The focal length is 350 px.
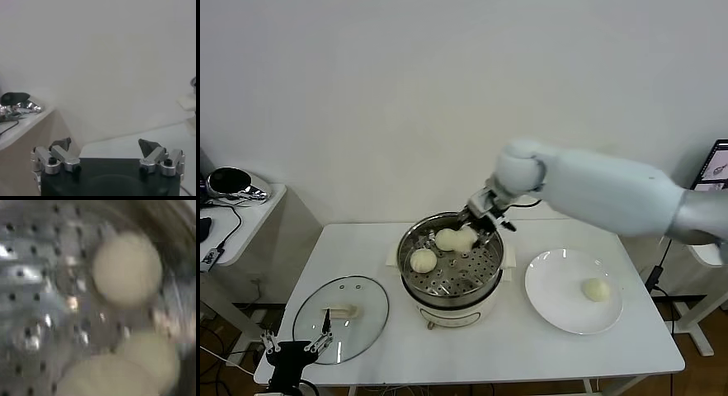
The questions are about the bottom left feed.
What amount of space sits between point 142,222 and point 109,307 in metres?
0.097

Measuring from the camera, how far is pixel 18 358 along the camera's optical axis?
32.8 cm

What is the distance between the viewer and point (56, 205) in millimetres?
369

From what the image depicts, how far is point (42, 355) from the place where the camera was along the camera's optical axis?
1.112 ft

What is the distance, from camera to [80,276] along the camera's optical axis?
371 millimetres

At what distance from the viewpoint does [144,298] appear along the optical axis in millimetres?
365

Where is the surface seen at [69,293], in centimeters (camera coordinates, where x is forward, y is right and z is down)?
(36.2, -3.0, -0.4)

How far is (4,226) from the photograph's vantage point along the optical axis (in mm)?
342

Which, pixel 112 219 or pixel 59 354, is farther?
pixel 112 219

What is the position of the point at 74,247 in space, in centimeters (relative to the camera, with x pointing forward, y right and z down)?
(37.4, -2.5, -5.1)

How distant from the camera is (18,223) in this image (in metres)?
0.349

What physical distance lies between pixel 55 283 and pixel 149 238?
117 mm

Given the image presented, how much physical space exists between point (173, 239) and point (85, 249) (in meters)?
0.093

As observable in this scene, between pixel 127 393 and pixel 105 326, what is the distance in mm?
156

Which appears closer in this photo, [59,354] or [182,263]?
[59,354]

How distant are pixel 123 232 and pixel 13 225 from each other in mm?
122

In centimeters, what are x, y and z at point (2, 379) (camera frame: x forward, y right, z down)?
(31.8, -9.0, 7.7)

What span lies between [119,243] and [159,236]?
5.4 centimetres

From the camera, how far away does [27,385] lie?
32.8 centimetres

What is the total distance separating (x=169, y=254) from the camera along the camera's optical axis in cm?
39.1
